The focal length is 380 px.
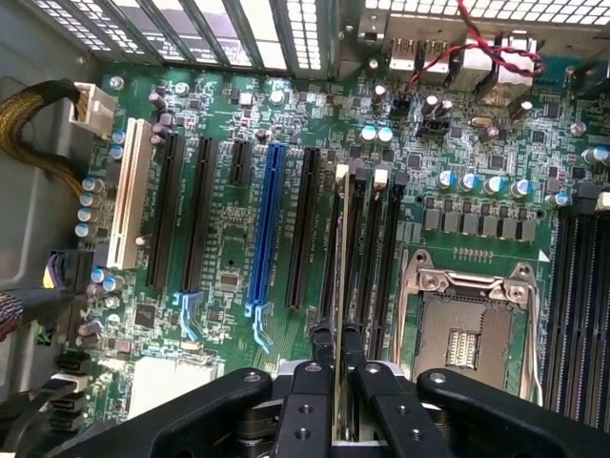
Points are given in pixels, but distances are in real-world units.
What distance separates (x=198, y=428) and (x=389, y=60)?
0.198 metres

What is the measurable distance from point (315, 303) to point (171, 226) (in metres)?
0.095

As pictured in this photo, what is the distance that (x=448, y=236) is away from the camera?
20.9cm

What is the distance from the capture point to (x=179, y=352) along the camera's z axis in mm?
218

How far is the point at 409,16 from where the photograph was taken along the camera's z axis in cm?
18.1

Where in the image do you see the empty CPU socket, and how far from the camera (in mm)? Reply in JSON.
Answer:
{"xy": [466, 324], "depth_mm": 204}

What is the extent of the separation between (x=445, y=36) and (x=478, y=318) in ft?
0.494

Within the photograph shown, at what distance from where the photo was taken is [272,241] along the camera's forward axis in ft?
0.696

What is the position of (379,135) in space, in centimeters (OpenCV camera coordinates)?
(4.2, -5.4, 20.6)

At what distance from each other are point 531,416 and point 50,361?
0.800 ft

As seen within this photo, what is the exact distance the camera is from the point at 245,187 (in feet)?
0.719

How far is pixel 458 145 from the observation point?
0.693 ft

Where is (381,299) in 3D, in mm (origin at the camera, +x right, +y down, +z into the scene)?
(43, 36, 206)

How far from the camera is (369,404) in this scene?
3.65 inches

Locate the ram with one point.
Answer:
(340, 239)

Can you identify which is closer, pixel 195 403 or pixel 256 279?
pixel 195 403

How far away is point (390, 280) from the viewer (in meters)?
0.208

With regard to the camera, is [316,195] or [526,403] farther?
[316,195]
